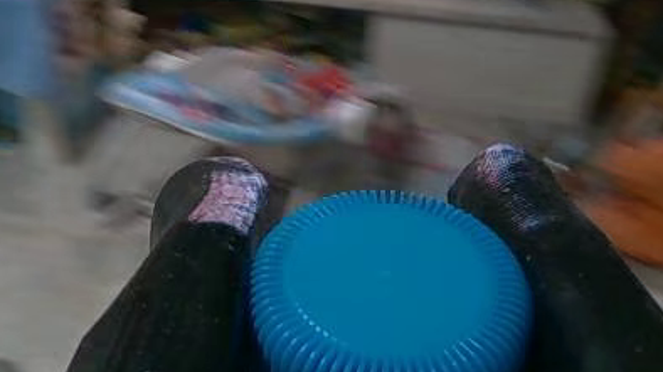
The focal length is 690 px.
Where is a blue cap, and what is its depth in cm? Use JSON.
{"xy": [389, 302], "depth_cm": 6.4}
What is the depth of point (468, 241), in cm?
7.1
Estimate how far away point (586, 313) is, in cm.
6.3
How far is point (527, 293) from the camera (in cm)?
6.7
